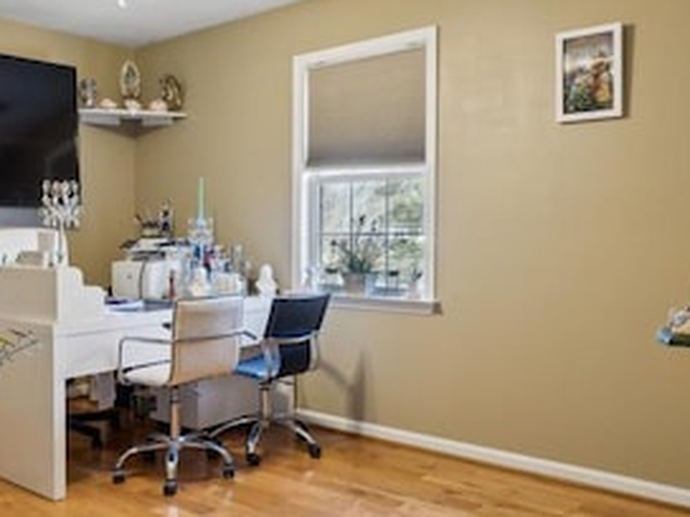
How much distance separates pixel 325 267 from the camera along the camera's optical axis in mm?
4202

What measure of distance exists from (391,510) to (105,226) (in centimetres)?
307

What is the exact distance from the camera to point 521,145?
11.0 ft

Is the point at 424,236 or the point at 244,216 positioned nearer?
the point at 424,236

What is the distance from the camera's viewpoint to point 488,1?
341 cm

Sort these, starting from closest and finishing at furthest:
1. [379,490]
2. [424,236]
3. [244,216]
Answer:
[379,490] < [424,236] < [244,216]

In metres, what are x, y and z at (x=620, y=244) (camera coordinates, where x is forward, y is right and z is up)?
(3.08, 1.20, 0.07)

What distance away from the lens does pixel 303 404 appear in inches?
164

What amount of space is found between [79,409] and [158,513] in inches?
65.7

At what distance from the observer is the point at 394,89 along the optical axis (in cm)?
380

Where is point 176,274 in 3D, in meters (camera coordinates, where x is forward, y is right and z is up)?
(3.90, -1.00, -0.09)

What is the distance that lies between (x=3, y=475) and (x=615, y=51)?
342 centimetres

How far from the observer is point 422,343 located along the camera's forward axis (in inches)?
145

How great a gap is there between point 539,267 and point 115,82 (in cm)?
335

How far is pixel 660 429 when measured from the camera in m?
3.01

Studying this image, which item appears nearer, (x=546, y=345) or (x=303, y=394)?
(x=546, y=345)

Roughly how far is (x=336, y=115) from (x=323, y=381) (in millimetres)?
1596

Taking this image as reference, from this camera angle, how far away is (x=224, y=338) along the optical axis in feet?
10.7

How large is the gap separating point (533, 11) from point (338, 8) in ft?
3.92

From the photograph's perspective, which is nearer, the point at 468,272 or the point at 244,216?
the point at 468,272

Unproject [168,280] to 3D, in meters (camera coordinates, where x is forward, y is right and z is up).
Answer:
(3.89, -1.04, -0.12)

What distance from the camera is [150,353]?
3338mm

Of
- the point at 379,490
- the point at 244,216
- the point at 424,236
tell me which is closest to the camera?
the point at 379,490
